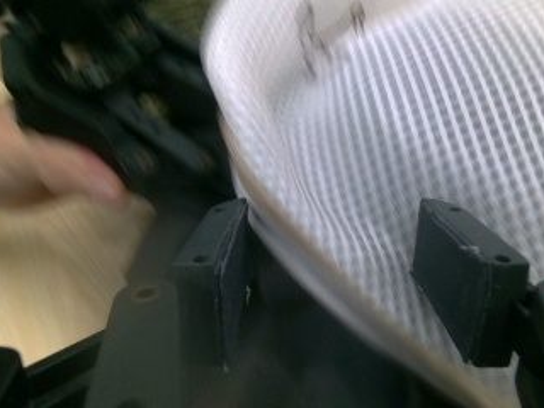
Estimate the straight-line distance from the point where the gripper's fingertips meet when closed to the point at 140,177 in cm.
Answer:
8.5

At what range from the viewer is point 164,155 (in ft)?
0.513

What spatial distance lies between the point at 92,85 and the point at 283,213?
10.0 centimetres

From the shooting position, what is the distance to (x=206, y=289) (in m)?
0.072

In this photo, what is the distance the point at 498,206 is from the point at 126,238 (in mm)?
231

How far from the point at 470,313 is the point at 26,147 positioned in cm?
18.0

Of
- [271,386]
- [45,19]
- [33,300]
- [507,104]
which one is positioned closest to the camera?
[507,104]

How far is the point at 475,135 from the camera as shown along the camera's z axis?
12.2cm

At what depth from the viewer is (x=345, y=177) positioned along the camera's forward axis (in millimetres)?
135

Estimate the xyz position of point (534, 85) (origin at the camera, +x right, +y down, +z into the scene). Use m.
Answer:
(0.092, -0.041, 0.122)

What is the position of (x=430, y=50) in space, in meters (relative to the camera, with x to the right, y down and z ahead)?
(0.062, -0.060, 0.139)

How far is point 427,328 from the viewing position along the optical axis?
9.3 centimetres

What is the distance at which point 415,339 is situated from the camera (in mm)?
92

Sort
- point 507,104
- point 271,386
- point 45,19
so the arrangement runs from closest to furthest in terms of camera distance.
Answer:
point 507,104 → point 45,19 → point 271,386

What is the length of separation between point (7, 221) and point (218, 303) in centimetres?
28.0

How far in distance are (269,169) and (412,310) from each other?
5.6 cm

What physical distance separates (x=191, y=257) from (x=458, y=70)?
0.394ft

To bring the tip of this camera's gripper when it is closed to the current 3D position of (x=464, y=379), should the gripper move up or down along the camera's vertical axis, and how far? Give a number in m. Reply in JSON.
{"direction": "down", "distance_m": 0.037}

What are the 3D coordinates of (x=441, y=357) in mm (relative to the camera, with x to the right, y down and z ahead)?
(42, 39, 89)

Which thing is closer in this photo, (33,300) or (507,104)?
(507,104)

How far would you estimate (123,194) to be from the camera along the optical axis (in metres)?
0.158

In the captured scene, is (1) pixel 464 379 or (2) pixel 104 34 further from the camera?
(2) pixel 104 34

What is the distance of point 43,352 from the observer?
221mm

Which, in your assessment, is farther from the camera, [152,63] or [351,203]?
[152,63]

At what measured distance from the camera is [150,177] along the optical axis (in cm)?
15.7

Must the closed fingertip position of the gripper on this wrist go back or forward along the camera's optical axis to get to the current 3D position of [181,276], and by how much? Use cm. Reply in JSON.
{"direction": "back", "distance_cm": 3.8}

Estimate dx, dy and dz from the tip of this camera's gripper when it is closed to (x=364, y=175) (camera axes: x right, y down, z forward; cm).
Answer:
(1.7, -1.7, 2.2)
